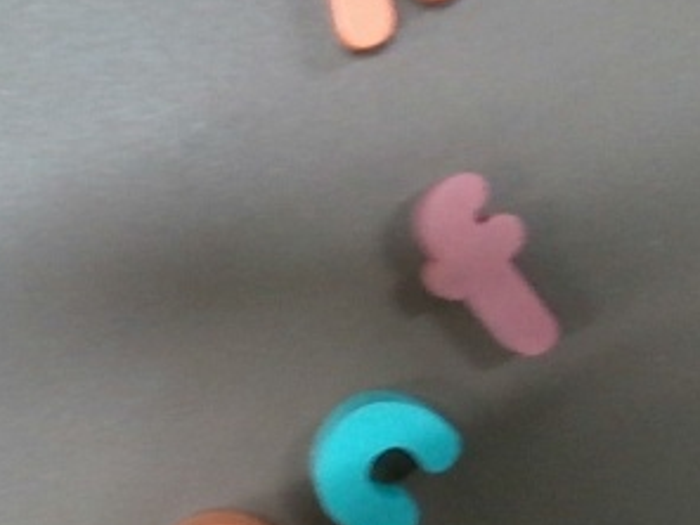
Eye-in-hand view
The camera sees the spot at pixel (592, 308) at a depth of six inches.
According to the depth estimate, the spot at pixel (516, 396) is six inches from the camera.
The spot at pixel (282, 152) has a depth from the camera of six inches.
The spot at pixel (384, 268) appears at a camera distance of six inches.
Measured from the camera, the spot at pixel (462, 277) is six inches away.
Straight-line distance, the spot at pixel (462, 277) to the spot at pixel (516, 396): one inch.
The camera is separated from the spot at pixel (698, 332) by seven inches.
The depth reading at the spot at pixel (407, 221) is six inches.
